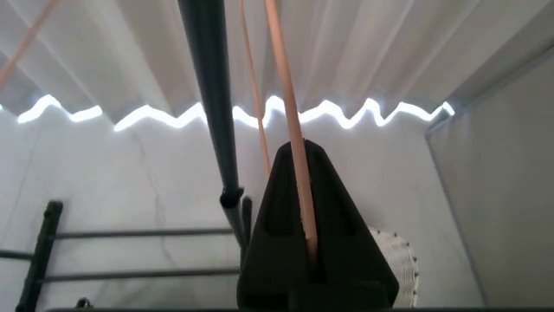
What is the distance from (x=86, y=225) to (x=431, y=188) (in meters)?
1.39

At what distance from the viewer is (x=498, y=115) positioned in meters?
1.00

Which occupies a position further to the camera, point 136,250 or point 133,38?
point 136,250

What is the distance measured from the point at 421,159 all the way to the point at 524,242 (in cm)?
46.6

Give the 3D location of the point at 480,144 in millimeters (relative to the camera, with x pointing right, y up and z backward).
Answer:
(782, 42, -1062)

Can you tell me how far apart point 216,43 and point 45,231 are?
120.2cm

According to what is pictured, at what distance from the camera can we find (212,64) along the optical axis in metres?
0.15

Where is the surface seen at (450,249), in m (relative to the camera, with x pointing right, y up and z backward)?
(0.701, -0.377, -1.116)

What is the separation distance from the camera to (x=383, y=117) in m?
1.29

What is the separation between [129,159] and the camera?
1.14 meters

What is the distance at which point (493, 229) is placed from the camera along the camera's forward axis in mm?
1001

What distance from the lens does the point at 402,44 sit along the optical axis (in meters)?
0.91

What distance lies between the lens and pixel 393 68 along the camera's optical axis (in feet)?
3.37

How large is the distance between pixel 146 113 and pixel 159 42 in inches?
16.85

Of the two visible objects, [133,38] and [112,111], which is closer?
[133,38]

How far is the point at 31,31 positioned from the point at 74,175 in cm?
55.1

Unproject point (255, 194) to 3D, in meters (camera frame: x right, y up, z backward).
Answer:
(-0.081, -0.157, -1.131)

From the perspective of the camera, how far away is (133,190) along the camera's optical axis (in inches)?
43.18

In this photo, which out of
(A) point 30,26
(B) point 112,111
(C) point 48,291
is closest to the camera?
(A) point 30,26

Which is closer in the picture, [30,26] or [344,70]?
[30,26]

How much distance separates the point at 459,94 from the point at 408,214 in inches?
20.94

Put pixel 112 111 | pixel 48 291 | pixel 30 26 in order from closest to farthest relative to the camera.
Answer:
pixel 30 26, pixel 48 291, pixel 112 111

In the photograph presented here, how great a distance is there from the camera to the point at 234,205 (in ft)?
1.24
